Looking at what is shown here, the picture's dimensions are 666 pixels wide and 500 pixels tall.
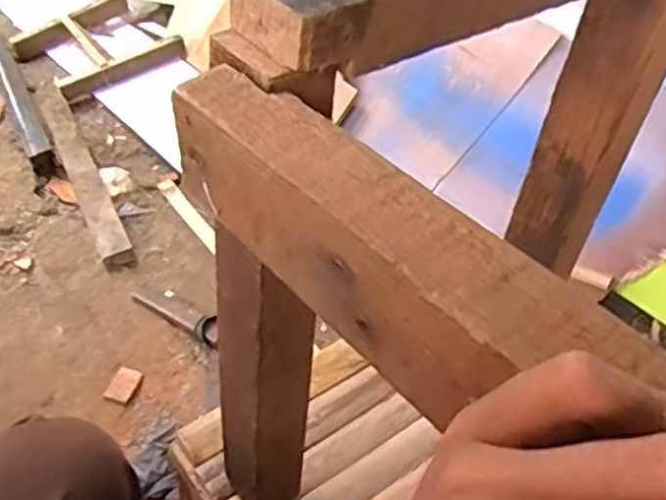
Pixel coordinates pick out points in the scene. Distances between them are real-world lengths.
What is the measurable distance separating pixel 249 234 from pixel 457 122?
1.166 m

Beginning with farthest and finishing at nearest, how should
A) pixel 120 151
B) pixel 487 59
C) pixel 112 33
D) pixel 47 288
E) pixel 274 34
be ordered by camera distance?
pixel 112 33, pixel 120 151, pixel 487 59, pixel 47 288, pixel 274 34

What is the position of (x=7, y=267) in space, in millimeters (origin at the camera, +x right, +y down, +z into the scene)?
(-622, 33, 1252)

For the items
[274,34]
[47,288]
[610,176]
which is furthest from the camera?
[47,288]

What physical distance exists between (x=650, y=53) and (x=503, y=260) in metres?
0.320

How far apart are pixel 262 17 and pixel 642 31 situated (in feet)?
0.941

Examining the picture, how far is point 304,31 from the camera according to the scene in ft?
0.880

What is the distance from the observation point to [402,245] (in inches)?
8.70

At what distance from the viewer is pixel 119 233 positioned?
50.76 inches

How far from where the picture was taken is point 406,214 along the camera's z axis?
0.232 meters

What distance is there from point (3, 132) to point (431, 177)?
97.4cm

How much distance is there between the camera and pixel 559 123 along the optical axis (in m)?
0.534

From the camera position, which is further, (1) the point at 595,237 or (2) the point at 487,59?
(2) the point at 487,59

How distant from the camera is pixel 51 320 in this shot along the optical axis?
117.4 cm

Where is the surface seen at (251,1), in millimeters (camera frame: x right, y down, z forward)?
(-35, -106, 289)

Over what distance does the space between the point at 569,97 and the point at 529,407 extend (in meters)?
0.394

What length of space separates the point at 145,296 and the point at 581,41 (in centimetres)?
89.5

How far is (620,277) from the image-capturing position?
119.5 centimetres

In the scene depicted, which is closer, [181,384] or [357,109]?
[181,384]

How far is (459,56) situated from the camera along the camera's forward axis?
4.566ft

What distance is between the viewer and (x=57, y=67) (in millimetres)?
1714

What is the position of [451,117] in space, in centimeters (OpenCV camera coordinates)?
(23.0, -26.3, 140.1)

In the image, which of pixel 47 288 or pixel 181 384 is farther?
pixel 47 288
